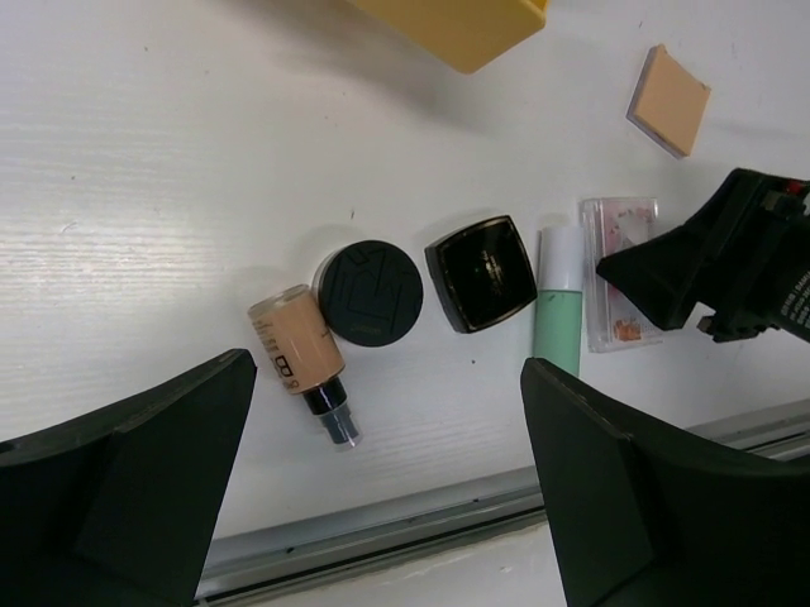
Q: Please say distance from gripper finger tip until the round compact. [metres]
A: 0.138
